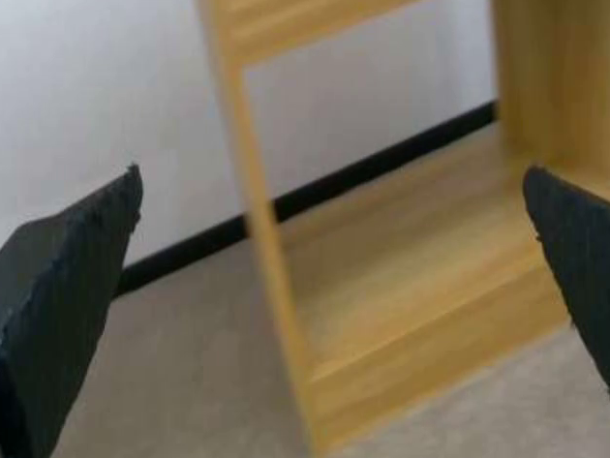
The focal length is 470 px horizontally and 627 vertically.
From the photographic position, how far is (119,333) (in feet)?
3.198

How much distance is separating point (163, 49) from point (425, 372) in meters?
0.726

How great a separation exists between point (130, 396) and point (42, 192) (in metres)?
0.422

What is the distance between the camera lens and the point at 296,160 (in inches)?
42.94

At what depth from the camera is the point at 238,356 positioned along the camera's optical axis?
825 millimetres

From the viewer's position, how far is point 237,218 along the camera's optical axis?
1.117m

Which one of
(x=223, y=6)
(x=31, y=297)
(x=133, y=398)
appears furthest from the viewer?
(x=133, y=398)

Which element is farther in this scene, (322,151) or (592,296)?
(322,151)

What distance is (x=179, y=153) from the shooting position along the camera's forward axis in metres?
1.043

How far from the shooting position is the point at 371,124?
1.104 m

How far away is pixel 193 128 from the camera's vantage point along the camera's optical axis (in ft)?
3.396

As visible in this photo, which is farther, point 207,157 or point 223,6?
point 207,157

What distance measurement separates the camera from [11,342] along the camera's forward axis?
0.076m

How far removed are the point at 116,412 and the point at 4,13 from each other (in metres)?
0.622

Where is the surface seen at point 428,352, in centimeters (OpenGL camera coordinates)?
(15.1, -11.3, -58.9)

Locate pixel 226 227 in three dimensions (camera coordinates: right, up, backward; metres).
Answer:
(-0.185, 0.006, -1.108)

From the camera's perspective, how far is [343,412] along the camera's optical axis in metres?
0.586

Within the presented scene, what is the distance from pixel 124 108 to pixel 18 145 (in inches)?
8.79

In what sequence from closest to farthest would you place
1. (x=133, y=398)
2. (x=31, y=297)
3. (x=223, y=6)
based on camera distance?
1. (x=31, y=297)
2. (x=223, y=6)
3. (x=133, y=398)

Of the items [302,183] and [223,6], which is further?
[302,183]

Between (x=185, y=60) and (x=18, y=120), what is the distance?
1.162 ft

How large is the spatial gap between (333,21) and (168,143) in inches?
26.28

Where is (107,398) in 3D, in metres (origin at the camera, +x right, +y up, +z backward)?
(-0.344, -0.221, -0.834)
